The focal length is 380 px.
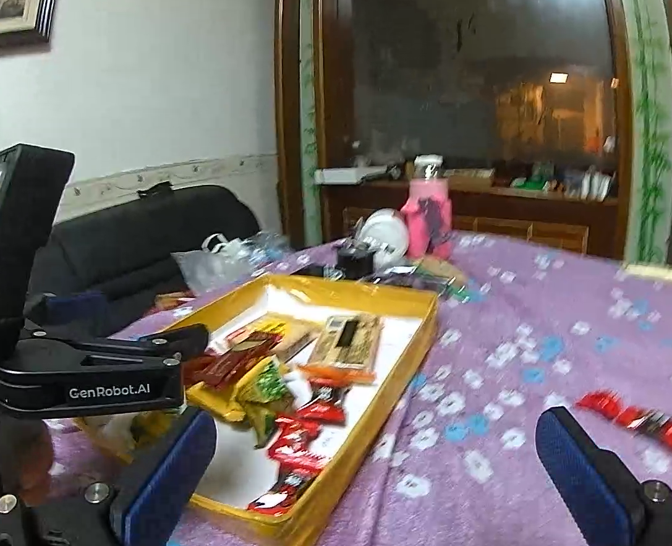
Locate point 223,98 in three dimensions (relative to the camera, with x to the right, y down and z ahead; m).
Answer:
(-0.576, -0.873, 1.703)

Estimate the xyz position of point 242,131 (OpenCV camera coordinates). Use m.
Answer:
(-0.496, -0.732, 1.836)

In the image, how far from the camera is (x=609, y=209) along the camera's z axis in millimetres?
1006

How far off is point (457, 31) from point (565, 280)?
125.4 centimetres

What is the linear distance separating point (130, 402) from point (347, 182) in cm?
147.0

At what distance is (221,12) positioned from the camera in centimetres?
153.7

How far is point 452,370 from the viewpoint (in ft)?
1.063

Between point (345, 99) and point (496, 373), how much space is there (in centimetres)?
162.5

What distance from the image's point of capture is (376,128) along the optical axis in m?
1.645

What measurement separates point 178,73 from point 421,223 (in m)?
1.464

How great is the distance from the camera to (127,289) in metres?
1.150

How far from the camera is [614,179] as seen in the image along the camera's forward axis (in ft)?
3.270

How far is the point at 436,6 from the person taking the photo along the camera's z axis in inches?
50.25

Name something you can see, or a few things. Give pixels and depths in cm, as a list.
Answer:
- purple flowered tablecloth (501, 529): 16.1 cm
- red wrapped candy (633, 420): 21.3 cm

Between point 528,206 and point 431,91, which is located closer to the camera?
point 528,206

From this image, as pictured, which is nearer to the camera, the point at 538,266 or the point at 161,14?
the point at 538,266

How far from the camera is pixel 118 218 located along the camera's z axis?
120.6 cm

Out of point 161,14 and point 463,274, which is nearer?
point 463,274
